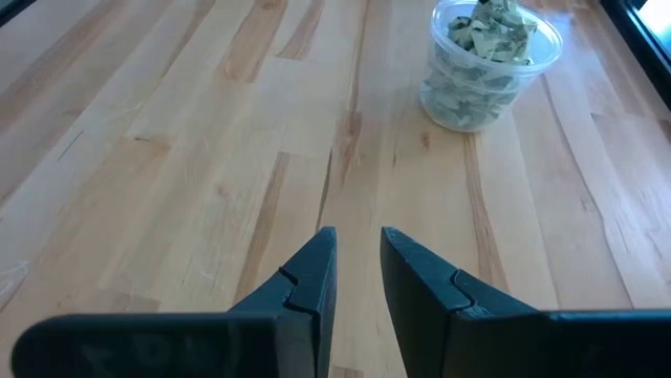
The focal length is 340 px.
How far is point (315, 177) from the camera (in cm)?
27.6
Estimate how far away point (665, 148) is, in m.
0.335
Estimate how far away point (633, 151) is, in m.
0.328
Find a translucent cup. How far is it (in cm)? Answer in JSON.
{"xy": [474, 85], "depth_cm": 26.7}
